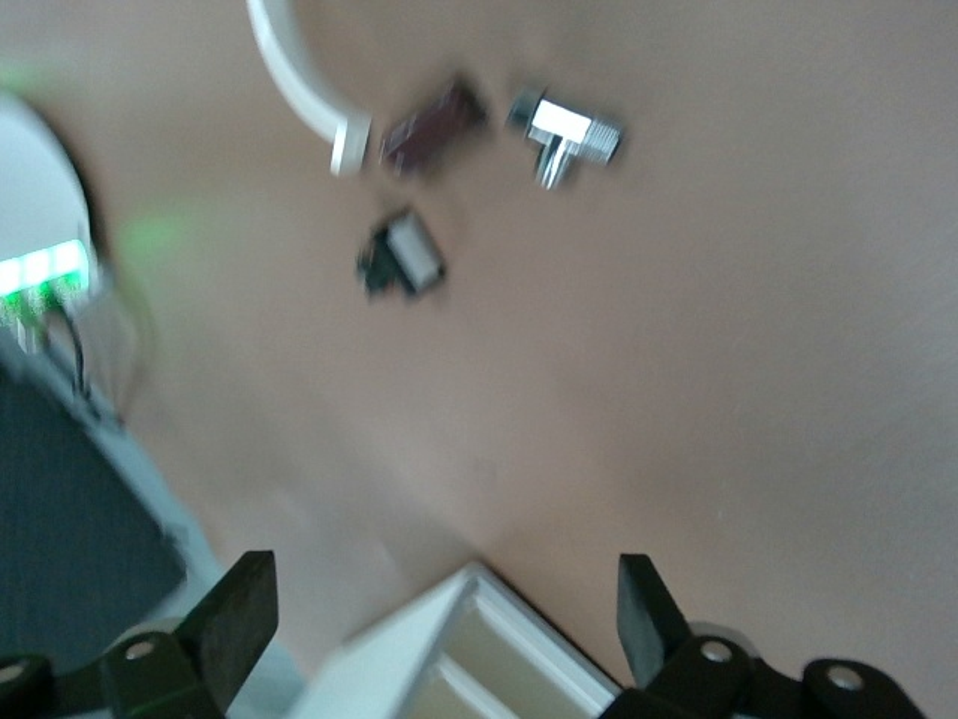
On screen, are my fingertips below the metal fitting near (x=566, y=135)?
yes
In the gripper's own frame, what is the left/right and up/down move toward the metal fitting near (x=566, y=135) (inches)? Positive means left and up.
-2.0, 6.6
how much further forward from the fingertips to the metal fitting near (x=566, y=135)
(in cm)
14.3
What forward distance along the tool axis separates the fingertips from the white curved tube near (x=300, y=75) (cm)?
20.5
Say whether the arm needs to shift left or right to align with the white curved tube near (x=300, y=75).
left
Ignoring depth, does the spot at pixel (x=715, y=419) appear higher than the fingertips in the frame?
yes
